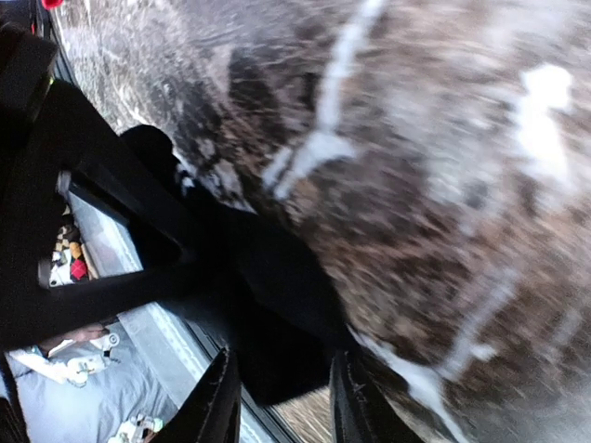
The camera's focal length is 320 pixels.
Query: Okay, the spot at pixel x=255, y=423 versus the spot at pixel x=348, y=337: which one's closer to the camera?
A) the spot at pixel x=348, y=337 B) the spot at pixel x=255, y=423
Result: A)
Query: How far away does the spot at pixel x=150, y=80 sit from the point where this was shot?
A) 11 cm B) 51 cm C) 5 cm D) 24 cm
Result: A)
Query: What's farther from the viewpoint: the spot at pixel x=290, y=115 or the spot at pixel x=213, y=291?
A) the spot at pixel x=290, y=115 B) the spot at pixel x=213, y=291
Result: B)
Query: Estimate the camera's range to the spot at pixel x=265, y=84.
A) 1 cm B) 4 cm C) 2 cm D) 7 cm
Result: D)
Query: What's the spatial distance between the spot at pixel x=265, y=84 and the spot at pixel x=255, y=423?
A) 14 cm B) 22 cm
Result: B)
